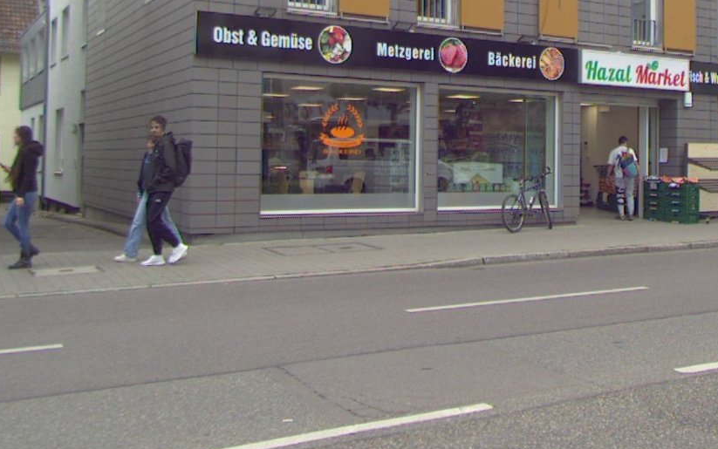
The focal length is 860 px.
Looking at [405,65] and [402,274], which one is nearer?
[402,274]

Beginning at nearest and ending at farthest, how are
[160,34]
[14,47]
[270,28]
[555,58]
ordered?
[270,28], [160,34], [555,58], [14,47]

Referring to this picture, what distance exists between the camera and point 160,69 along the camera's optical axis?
48.6 ft

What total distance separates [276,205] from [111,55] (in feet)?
21.4

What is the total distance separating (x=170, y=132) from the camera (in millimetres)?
11578

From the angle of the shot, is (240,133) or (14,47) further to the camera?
(14,47)

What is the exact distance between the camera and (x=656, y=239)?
13.5 m

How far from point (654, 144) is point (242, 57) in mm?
9679

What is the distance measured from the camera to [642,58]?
1718 centimetres

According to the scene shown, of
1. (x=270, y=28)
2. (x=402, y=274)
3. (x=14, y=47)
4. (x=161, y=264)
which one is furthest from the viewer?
(x=14, y=47)

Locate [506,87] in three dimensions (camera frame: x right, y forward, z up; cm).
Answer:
(282, 1610, 251)

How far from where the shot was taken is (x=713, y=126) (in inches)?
735

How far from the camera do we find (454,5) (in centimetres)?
1530

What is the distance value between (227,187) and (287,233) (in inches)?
49.6

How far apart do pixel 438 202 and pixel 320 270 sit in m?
5.27

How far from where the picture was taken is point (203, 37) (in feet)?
43.0

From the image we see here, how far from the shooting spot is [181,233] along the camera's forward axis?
37.8 feet

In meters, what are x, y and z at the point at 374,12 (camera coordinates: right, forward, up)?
(0.28, 14.56, 3.51)

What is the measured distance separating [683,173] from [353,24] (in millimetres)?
7748

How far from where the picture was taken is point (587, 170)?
21.3 m

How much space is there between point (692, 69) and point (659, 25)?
1.27 metres

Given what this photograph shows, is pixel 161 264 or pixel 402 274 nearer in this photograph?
pixel 402 274

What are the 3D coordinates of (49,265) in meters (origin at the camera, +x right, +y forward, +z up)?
(-3.78, 11.14, -0.45)
